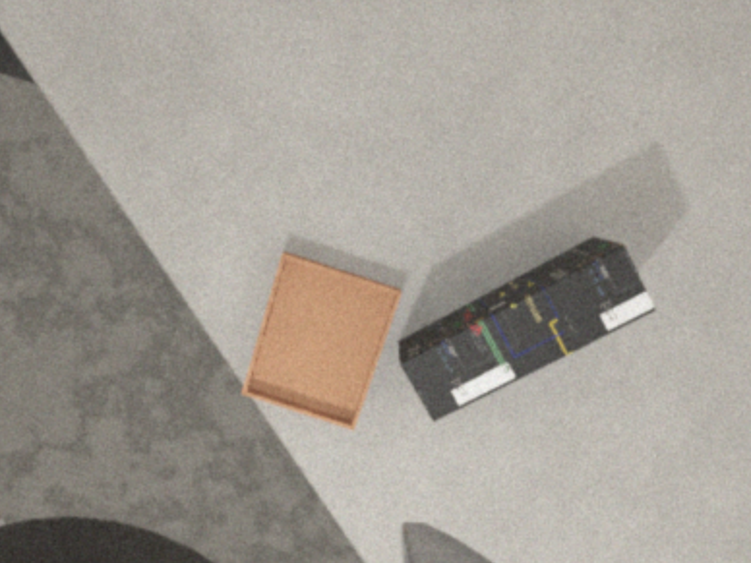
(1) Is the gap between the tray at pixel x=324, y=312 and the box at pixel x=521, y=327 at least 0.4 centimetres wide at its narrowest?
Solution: Yes
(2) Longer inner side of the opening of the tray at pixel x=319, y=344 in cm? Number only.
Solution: 8.2
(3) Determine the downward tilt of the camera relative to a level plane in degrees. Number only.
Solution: 81
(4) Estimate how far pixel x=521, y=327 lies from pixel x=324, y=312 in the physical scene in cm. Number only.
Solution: 11.2
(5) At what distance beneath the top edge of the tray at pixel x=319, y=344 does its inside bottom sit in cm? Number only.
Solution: 0.8
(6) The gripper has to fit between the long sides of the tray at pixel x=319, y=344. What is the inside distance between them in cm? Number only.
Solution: 6.5
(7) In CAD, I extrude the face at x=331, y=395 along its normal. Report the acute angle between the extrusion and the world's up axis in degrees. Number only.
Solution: 0
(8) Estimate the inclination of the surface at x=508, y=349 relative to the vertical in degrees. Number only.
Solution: 90
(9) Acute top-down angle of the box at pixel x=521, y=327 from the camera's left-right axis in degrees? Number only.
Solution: 30
